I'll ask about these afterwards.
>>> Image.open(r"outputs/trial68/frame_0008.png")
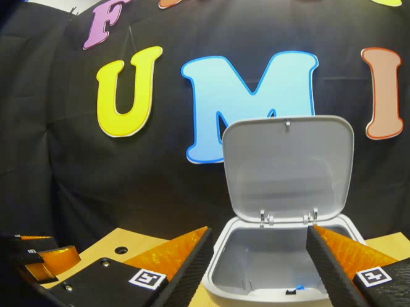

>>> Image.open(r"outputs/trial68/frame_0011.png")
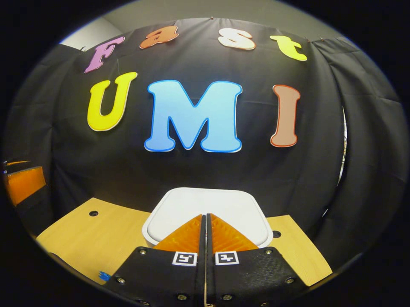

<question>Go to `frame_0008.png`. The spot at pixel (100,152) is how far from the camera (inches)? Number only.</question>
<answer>25</answer>
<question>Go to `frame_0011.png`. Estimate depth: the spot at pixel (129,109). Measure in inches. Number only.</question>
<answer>17</answer>
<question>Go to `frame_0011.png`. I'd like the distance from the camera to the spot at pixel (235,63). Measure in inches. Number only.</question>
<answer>16</answer>
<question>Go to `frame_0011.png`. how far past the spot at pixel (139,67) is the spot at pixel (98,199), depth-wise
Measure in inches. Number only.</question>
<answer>5</answer>
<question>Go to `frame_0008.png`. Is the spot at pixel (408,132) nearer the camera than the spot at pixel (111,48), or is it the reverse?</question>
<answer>spot at pixel (408,132)</answer>
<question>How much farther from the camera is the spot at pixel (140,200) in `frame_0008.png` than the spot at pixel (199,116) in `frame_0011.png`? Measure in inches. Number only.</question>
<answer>7</answer>
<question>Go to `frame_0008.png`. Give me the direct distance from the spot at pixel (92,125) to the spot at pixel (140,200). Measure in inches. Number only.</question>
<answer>13</answer>
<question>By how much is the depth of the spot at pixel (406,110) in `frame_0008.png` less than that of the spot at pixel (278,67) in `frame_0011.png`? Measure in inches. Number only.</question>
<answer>4</answer>
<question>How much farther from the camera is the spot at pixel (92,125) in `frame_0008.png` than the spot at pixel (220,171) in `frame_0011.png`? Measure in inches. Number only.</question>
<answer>5</answer>
